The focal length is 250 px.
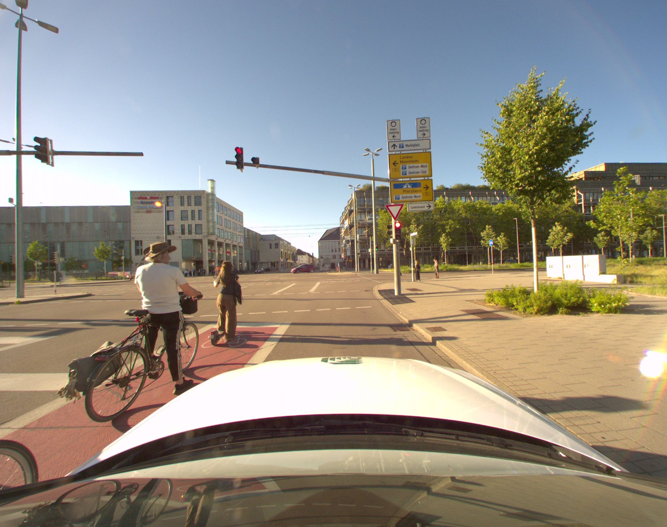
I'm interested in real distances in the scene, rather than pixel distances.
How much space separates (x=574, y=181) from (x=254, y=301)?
438 inches

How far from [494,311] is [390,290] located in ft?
21.5

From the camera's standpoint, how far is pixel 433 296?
401 inches

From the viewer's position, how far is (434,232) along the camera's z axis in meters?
67.6

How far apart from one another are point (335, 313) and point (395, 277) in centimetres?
1701

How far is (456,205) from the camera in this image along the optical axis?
55569mm

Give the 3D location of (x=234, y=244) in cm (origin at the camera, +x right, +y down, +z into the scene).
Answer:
(-3308, -561, 7934)

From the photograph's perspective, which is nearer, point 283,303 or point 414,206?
point 283,303

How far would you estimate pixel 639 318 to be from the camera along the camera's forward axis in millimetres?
5131

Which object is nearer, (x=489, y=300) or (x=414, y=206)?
(x=489, y=300)

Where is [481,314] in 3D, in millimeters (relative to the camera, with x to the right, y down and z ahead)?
(3693, 1329, 6437)

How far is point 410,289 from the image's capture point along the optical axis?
13383 mm

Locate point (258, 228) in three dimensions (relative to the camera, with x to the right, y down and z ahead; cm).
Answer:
(-1083, -456, 3402)

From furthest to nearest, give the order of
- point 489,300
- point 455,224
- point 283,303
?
point 455,224 > point 283,303 > point 489,300

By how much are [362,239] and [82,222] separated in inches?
2665

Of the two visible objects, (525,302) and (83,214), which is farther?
(83,214)

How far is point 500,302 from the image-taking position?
7.30 meters

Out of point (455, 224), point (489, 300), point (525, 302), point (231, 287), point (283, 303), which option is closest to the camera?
point (231, 287)

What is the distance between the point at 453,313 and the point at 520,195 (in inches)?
161

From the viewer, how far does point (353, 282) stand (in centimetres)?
1925

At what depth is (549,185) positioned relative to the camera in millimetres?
7065

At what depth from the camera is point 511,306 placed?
689 centimetres

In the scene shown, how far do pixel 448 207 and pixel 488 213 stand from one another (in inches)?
357
